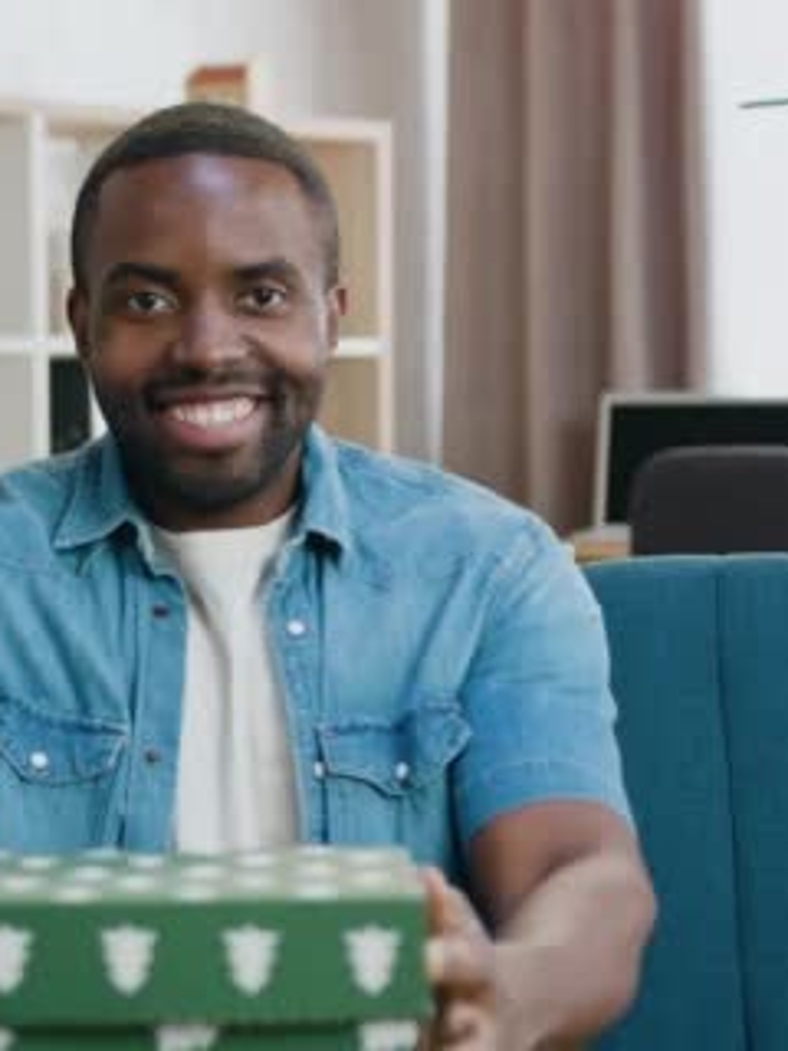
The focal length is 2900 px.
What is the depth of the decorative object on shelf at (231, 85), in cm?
508.2
